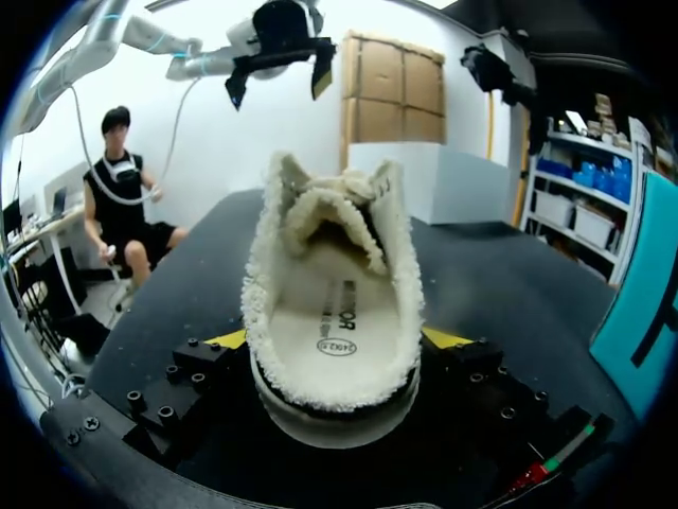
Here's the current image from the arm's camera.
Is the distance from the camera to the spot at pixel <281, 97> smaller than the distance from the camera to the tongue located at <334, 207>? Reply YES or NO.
NO.
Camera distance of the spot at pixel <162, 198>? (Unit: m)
1.249 m.
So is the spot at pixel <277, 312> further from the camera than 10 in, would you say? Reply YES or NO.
NO.
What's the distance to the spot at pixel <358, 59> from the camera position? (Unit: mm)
1104 mm.
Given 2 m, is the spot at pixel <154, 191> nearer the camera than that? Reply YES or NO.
YES.
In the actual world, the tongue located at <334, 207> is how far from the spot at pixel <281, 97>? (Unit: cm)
152.0 cm.
